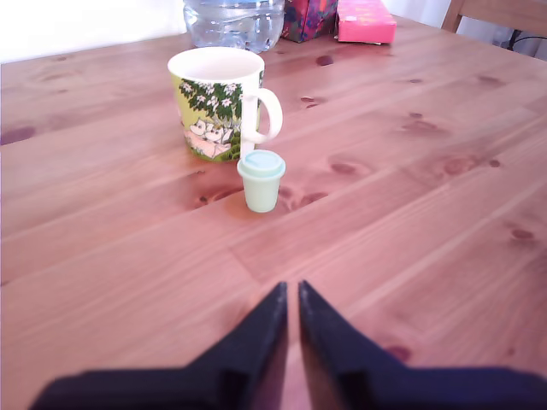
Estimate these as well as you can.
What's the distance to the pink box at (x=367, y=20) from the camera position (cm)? 62.3 cm
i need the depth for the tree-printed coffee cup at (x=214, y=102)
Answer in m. 0.321 m
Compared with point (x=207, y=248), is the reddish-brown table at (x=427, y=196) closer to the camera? nope
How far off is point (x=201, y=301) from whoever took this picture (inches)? 9.6 in
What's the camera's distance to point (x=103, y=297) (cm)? 24.3 cm
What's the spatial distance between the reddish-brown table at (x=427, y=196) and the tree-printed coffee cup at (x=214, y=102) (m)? 0.198 m
